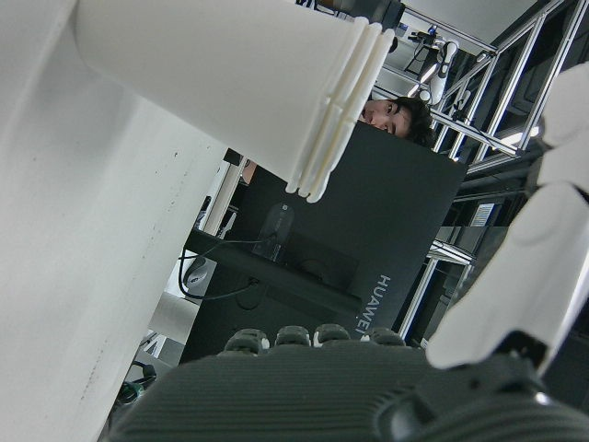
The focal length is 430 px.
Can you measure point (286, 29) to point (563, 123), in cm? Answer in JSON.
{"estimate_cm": 10.1}

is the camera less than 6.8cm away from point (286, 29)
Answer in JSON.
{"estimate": false}

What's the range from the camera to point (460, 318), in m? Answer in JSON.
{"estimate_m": 0.097}

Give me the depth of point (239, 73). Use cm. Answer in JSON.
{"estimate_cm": 16.1}

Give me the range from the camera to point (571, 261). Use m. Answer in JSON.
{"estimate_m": 0.085}

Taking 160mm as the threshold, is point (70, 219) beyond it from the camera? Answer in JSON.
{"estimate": true}

